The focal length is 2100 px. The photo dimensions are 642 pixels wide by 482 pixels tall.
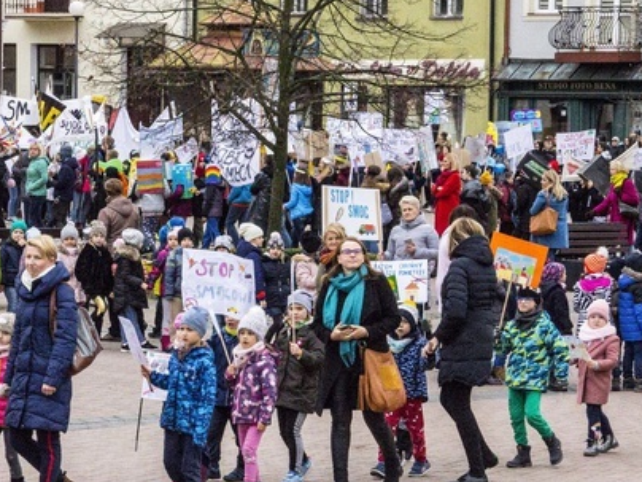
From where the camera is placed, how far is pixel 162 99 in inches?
1521

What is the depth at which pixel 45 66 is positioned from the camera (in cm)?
5666

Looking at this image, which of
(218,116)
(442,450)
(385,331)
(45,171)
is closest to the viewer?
(385,331)

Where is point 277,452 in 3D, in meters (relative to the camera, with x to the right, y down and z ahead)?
(-0.33, 1.59, 15.88)

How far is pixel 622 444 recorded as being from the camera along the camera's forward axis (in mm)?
16521

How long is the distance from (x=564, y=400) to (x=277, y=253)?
3339 mm

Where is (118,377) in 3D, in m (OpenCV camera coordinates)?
(-1.96, 1.32, 20.32)

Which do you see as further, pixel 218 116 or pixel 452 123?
pixel 452 123

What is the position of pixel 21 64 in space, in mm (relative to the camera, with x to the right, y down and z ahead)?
(-8092, -4767, 56642)

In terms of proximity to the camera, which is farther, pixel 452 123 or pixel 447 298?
pixel 452 123

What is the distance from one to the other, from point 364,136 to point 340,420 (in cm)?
1972

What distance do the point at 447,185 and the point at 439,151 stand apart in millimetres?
11128

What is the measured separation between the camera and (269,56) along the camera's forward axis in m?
28.9

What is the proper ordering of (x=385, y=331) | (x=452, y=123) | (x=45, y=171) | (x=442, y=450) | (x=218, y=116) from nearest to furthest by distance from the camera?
(x=385, y=331), (x=442, y=450), (x=218, y=116), (x=45, y=171), (x=452, y=123)

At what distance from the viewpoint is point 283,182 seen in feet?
86.4

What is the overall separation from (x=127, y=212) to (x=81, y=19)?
33199mm

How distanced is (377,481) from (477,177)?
16.6 metres

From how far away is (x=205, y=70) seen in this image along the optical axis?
29.1m

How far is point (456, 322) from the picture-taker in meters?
14.1

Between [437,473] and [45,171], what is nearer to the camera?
[437,473]

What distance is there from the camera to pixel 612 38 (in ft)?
167

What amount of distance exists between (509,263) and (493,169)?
1749 cm

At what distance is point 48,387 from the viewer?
40.5ft
